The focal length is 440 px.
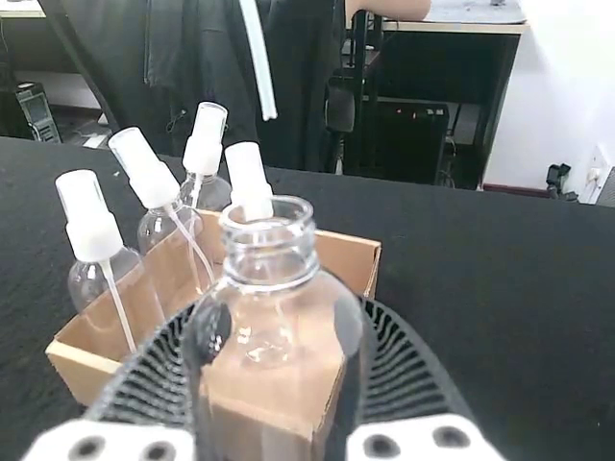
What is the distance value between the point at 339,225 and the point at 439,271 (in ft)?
0.330

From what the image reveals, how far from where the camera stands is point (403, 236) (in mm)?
383

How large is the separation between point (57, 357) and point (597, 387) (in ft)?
1.000

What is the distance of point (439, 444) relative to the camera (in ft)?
0.244

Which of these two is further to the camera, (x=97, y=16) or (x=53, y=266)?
(x=97, y=16)

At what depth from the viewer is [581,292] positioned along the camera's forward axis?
0.317m

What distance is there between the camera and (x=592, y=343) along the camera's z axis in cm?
28.3

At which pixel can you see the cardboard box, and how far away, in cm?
(332, 260), 32.1 cm

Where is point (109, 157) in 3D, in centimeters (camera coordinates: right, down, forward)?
(-23.2, -8.1, 52.7)

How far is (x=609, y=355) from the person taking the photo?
0.275 metres

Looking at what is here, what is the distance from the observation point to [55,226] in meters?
0.412

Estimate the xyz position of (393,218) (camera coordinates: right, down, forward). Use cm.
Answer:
(8.6, -0.6, 40.7)

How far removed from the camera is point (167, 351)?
102 mm

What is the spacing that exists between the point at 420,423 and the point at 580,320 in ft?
0.915

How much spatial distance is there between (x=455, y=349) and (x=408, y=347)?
0.680ft

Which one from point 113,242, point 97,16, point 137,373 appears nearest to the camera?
point 137,373

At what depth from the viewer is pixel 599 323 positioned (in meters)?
0.295
